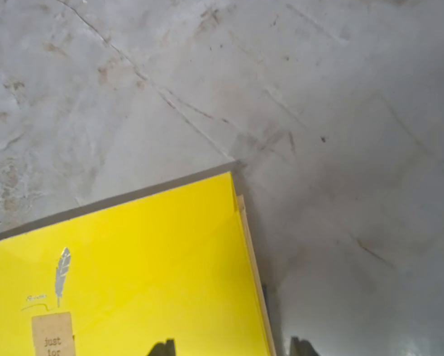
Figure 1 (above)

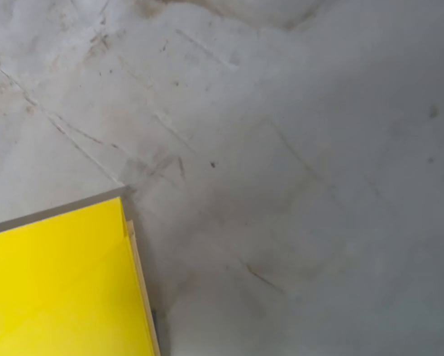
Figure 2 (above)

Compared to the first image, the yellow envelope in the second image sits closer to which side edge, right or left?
left
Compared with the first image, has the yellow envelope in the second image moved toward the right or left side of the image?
left
